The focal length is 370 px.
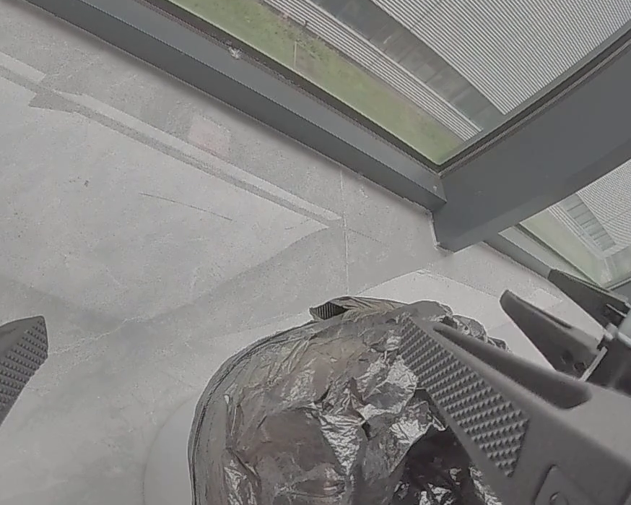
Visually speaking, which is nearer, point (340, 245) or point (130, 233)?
point (130, 233)

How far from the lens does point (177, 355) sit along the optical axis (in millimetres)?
355

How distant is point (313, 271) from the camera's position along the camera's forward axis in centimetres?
51.8

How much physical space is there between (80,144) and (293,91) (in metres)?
0.340

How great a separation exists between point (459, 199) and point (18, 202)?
2.427ft

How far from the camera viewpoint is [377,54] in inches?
21.36

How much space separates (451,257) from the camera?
0.800 metres

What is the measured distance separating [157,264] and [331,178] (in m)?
0.336

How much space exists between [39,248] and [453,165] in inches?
29.72

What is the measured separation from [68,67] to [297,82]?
1.157ft

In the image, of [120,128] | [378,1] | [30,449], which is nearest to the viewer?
[30,449]

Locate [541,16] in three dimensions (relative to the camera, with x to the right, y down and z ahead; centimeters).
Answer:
(38.2, -33.4, 49.1)

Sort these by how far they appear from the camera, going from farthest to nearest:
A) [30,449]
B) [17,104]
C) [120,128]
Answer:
[120,128]
[17,104]
[30,449]

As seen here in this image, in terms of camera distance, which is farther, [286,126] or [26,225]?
[286,126]

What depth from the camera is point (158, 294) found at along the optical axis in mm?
356

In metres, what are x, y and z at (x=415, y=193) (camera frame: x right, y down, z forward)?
(0.196, -0.106, 0.739)

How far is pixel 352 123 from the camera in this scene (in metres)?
0.635

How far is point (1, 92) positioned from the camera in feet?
0.903

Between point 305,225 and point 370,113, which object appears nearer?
point 305,225

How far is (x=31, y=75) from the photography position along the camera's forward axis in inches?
11.91

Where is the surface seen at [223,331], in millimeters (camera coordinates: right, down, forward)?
(-93, 85, 398)

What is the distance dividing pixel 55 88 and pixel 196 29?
226mm

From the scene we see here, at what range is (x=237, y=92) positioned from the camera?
487 millimetres
